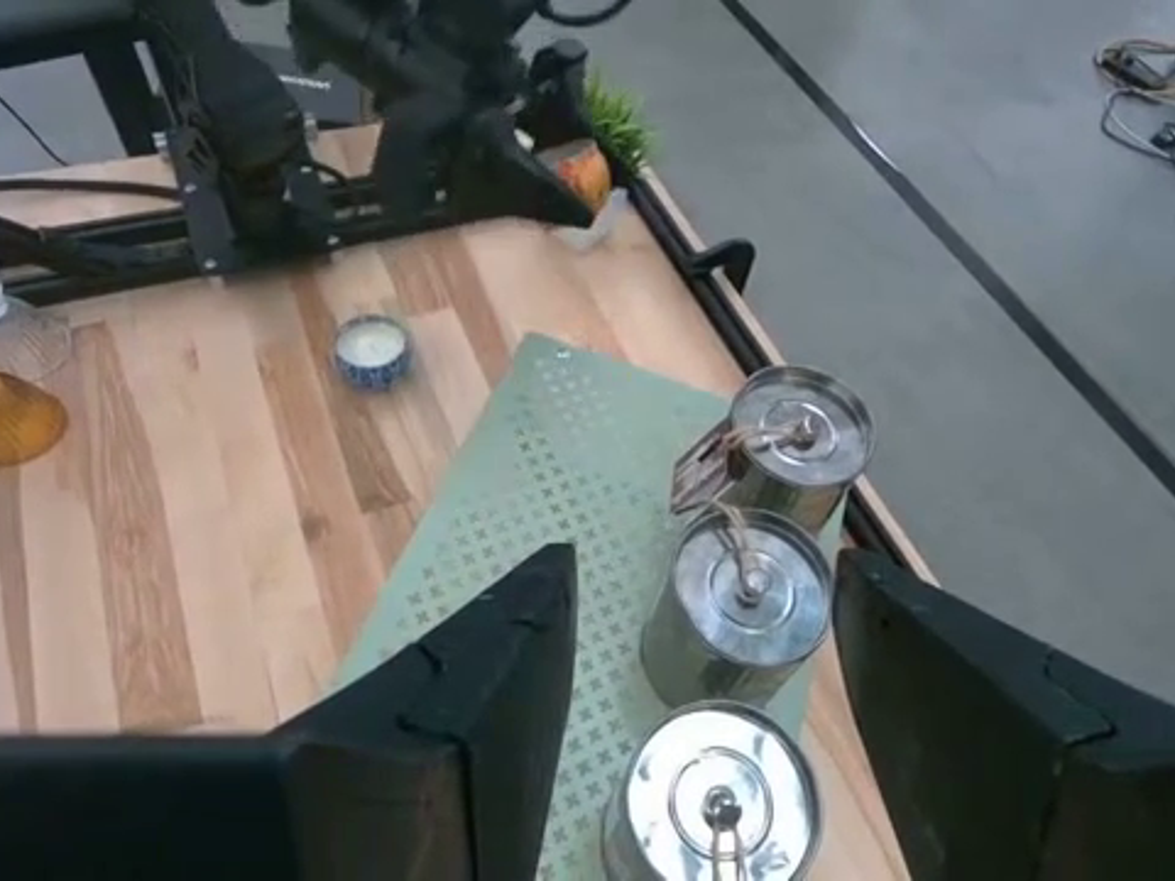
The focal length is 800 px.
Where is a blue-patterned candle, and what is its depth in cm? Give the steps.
Position in the image: (373, 353)
Edge pixels: (334, 352), (410, 352)
Size in pixels = 410 - 334 = 76 px
Actual size ≈ 6.1 cm
Distance from the camera = focal length * actual size / size in pixels = 800 * 6.1 / 76 = 64.2 cm
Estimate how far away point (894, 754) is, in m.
0.086
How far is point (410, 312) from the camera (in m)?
0.720
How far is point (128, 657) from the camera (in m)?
0.519
